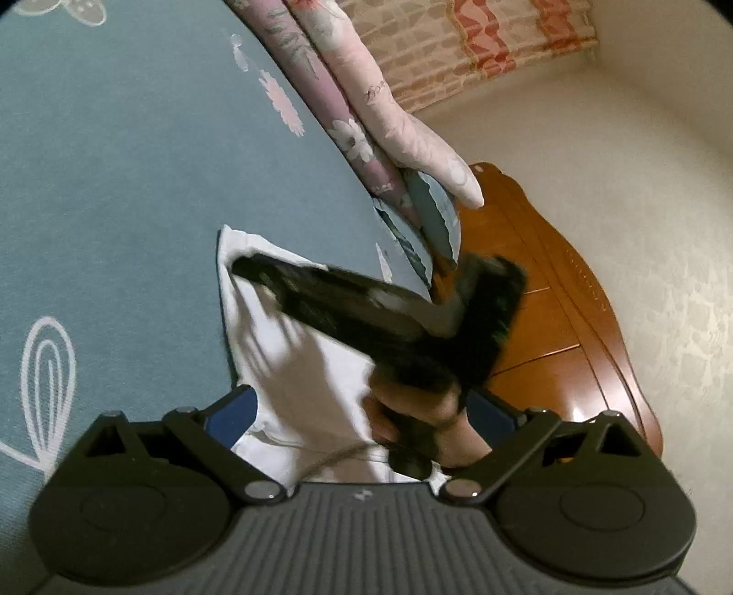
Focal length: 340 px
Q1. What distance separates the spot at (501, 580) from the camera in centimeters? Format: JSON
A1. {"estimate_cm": 3.6}

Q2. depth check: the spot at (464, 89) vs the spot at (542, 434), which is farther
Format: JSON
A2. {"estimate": "spot at (464, 89)"}

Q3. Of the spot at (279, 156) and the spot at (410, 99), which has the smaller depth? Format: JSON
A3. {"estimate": "spot at (279, 156)"}

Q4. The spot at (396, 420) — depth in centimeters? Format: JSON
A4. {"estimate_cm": 24.3}

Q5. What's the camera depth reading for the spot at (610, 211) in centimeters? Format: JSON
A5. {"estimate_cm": 129.2}

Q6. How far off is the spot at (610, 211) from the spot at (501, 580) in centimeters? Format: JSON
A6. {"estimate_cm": 181.1}

